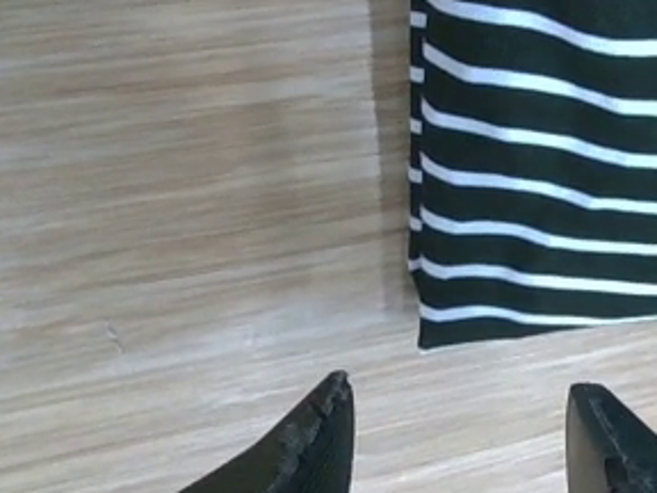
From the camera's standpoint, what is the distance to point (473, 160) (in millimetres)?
158

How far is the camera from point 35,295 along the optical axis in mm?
165

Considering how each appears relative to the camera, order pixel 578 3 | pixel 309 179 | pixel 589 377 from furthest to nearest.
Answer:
pixel 589 377 > pixel 309 179 > pixel 578 3

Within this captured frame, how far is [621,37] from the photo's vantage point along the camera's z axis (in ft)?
0.483

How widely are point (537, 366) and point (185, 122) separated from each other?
89 millimetres

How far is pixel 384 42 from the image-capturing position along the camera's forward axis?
159mm

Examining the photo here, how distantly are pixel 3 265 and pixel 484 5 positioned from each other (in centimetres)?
9.2

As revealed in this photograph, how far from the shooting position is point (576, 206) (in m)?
0.163

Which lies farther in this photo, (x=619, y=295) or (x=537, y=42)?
(x=619, y=295)

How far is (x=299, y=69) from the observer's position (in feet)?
0.521

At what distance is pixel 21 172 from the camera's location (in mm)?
157

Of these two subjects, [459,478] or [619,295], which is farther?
[459,478]

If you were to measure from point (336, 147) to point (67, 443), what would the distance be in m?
0.075

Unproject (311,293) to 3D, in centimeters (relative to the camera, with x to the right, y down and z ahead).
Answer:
(-0.3, 0.9, 17.4)

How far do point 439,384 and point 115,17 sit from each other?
0.094 meters

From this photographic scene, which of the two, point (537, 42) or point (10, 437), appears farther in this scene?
point (10, 437)

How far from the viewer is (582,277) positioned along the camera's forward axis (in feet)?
0.562

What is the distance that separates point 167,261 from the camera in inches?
6.58

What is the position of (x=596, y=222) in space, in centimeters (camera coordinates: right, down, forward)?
(5.1, -0.5, 16.5)

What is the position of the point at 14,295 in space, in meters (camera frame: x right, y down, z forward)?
(-0.053, 0.009, 0.165)

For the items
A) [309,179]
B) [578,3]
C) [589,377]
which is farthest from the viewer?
[589,377]

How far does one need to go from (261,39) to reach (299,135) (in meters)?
0.018

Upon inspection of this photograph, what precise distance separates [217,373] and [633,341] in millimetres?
90
